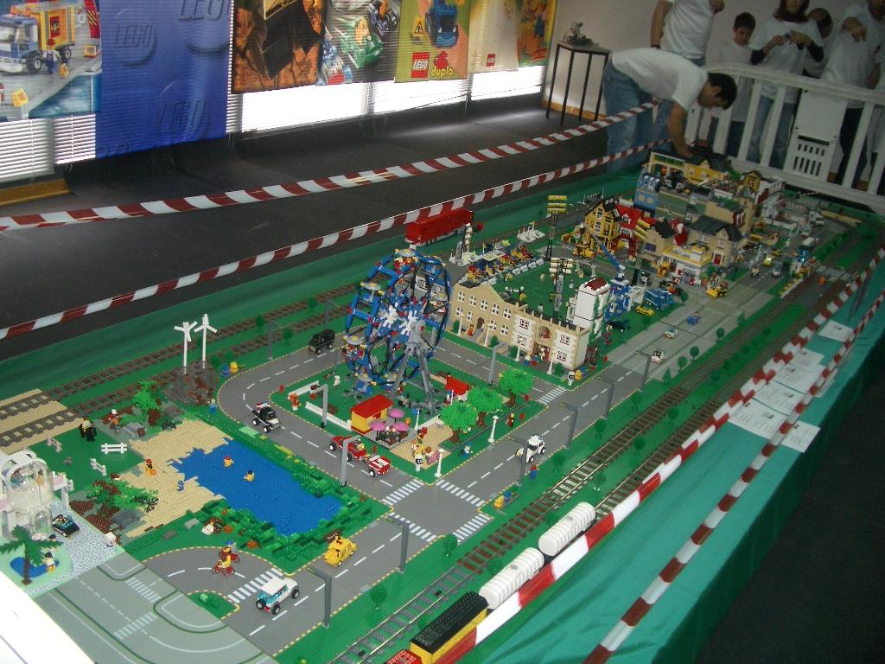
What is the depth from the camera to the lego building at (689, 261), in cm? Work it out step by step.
Edge pixels: (660, 262), (711, 262)
True span parallel to the image plane ≈ 23.9 cm
Apparent span = 711 - 660 = 51 px
Focal length ≈ 890 px
Depth = focal length × true span / apparent span = 890 × 23.9 / 51 = 417.1 cm
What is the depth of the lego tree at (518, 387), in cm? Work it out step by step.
Edge pixels: (513, 367), (513, 406)
True span parallel to the image plane ≈ 12.2 cm
Apparent span = 406 - 367 = 39 px
Depth = focal length × true span / apparent span = 890 × 12.2 / 39 = 278.4 cm
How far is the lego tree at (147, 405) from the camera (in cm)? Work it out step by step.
Edge pixels: (141, 382), (155, 425)
True span parallel to the image plane ≈ 12.1 cm
Apparent span = √((155 - 141)² + (425 - 382)²) = 45 px
Depth = focal length × true span / apparent span = 890 × 12.1 / 45 = 239.3 cm
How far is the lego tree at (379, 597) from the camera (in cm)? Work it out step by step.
Edge pixels: (378, 583), (378, 611)
True span parallel to the image plane ≈ 6.0 cm
Apparent span = 611 - 583 = 28 px
Depth = focal length × true span / apparent span = 890 × 6.0 / 28 = 190.7 cm
